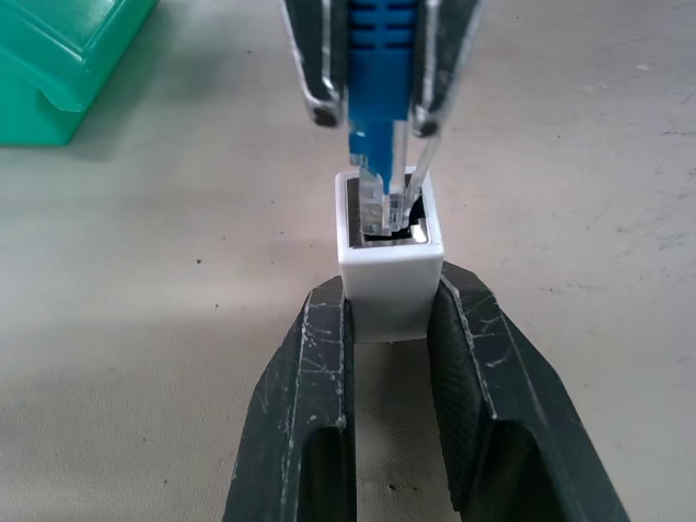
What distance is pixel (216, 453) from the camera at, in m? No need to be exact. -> 0.09 m
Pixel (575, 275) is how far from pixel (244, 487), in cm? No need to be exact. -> 9 cm
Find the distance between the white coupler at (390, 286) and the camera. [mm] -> 81 mm
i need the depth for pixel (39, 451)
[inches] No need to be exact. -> 4 in
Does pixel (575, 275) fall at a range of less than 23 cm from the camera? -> yes
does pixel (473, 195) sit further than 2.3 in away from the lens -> yes
